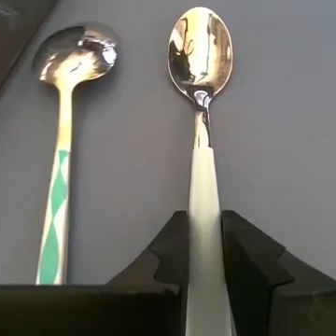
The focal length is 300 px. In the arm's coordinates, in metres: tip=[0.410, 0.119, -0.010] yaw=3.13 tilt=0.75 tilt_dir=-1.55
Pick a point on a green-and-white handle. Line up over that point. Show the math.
Green-and-white handle: pixel (59, 200)
Going straight down, the gripper lands at: (203, 224)
Offset right in the picture ≈ -0.045 m
Offset up in the picture ≈ 0.004 m
Picture right, in the arm's axes = (cos(yaw), sin(yaw)) = (cos(3.13), sin(3.13)) = (-1.000, 0.012)
Picture up, in the arm's axes = (-sin(yaw), cos(yaw)) = (-0.012, -1.000)
Move = offset right × picture right + offset up × picture up = -0.045 × (-1.000, 0.012) + 0.004 × (-0.012, -1.000) = (0.045, -0.005) m
Target = tip + move = (0.410, 0.119) + (0.045, -0.005) = (0.455, 0.114) m
Length of the move = √(0.045² + (-0.005)²) = 0.045 m
Lined up to begin with (within 0.02 m)? 0.045 ≥ 0.02, so no
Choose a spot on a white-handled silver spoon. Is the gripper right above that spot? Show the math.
White-handled silver spoon: pixel (201, 42)
Going straight down, the gripper lands at: (203, 224)
Offset right in the picture ≈ 0.001 m
Offset up in the picture ≈ 0.066 m
Picture right, in the arm's axes = (cos(yaw), sin(yaw)) = (cos(3.13), sin(3.13)) = (-1.000, 0.012)
Picture up, in the arm's axes = (-sin(yaw), cos(yaw)) = (-0.012, -1.000)
Move = offset right × picture right + offset up × picture up = 0.001 × (-1.000, 0.012) + 0.066 × (-0.012, -1.000) = (-0.002, -0.066) m
Target = tip + move = (0.410, 0.119) + (-0.002, -0.066) = (0.408, 0.053) m
Length of the move = √((-0.002)² + (-0.066)²) = 0.066 m
Lined up (within 0.02 m)? 0.066 ≥ 0.02, so no
